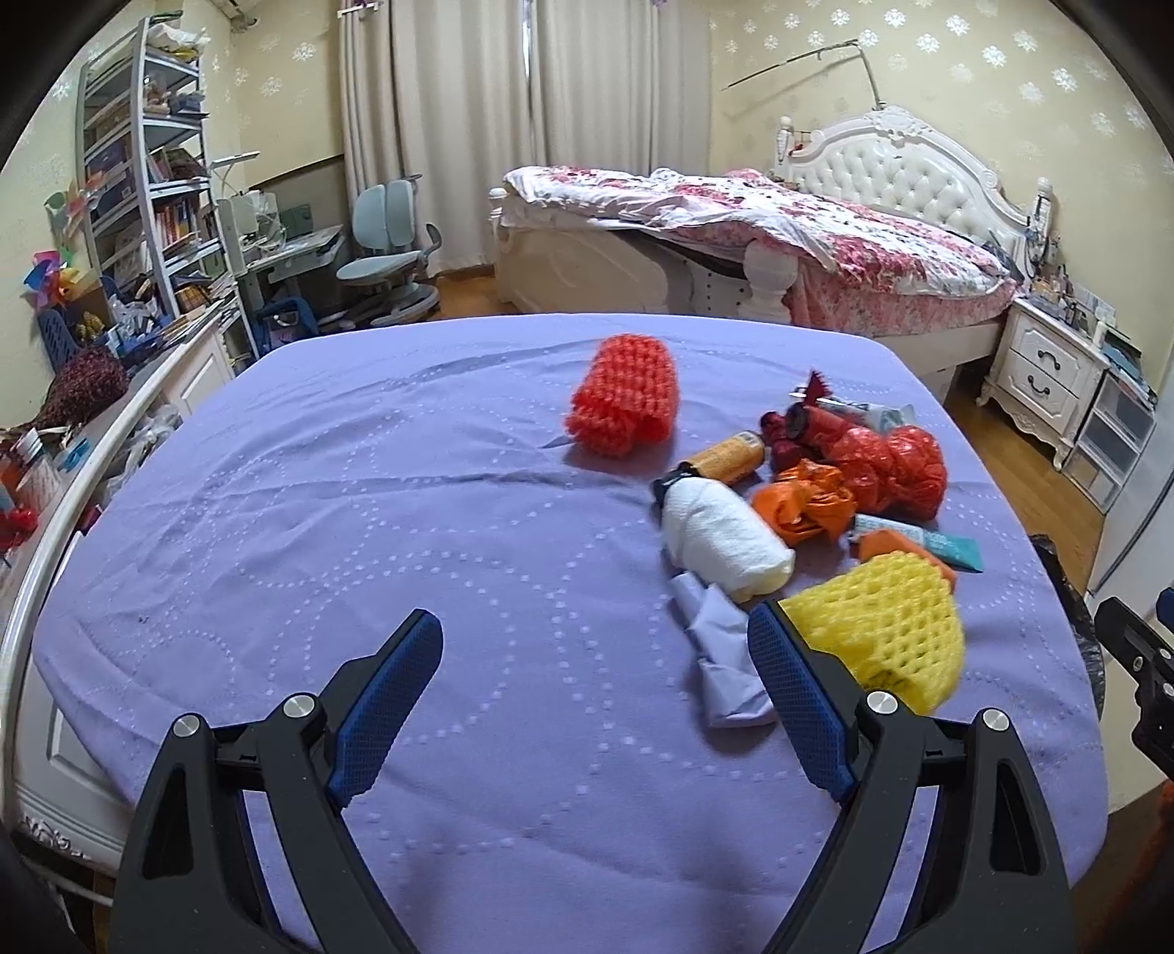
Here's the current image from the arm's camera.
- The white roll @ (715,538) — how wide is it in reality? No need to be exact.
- 0.04 m
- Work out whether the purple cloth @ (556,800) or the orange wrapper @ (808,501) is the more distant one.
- the orange wrapper
